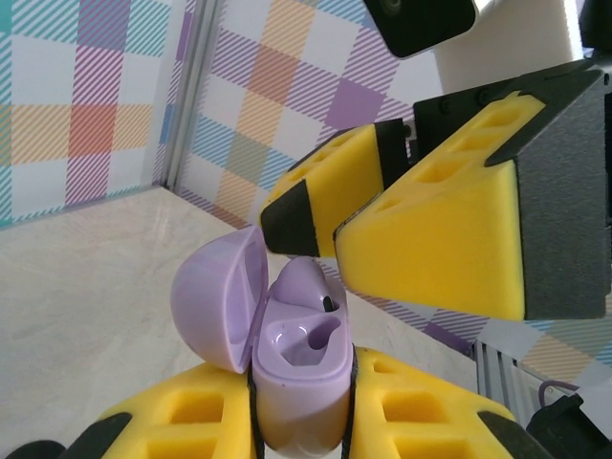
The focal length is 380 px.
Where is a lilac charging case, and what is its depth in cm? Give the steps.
Pixel: (288, 329)
Edge pixels: (208, 243), (346, 418)
Span in pixels = √((346 - 208)² + (418 - 243)²) = 223 px
Real span ≈ 4.4 cm
Distance = focal length · real span / span in pixels = 380 · 4.4 / 223 = 7.5 cm
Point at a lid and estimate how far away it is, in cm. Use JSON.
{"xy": [220, 287], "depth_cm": 6.7}
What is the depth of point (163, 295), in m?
0.528
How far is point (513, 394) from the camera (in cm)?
60.5
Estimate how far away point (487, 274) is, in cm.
7.7
